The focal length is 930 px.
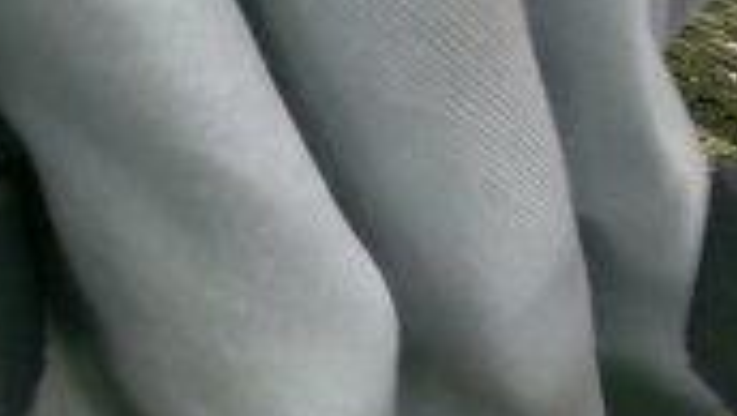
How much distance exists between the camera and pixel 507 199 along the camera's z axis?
0.104 meters

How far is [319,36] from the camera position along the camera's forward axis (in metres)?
0.094

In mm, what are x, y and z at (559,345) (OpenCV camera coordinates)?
(23, 16, 116)

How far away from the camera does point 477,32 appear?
96 millimetres

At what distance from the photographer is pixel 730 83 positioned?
0.327 meters

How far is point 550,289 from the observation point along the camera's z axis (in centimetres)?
11.2

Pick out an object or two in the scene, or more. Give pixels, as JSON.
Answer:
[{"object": "cloth", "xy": [284, 75]}]

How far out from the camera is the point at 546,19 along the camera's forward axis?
111 millimetres

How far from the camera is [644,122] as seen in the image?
108 millimetres

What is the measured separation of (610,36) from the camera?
4.38 inches
